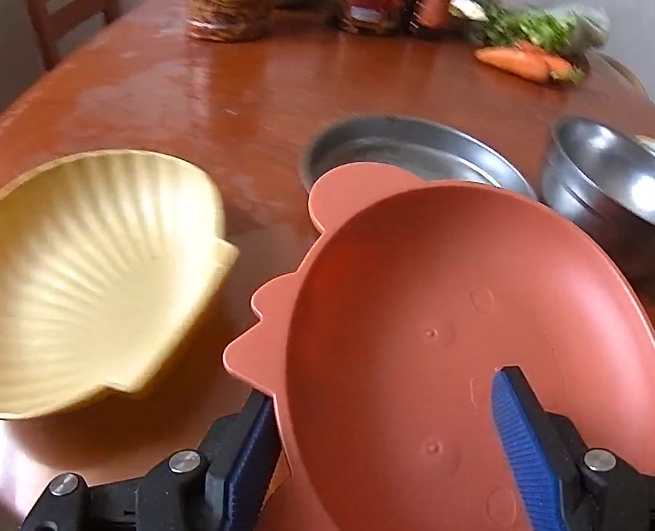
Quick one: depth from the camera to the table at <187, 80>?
34.3 cm
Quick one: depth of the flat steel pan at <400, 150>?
28.5 cm
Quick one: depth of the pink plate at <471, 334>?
15.1 cm
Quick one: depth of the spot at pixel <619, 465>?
6.6 cm
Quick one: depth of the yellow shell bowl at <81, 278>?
18.6 cm
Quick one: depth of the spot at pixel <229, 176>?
25.4 cm
